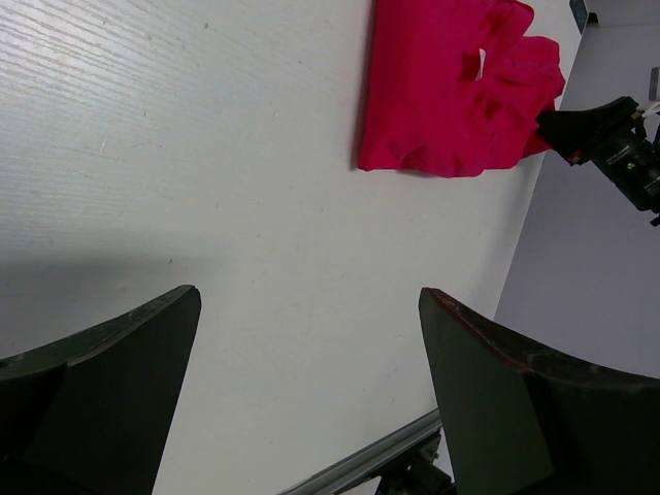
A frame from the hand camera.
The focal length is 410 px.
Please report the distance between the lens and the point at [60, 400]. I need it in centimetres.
approximately 7.4 cm
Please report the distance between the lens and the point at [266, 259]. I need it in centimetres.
approximately 30.7 cm
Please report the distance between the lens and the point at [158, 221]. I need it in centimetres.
approximately 23.8 cm
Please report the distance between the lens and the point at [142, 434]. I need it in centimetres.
approximately 10.6 cm
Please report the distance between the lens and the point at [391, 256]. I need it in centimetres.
approximately 43.3 cm
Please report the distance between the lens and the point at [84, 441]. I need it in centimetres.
approximately 8.1 cm
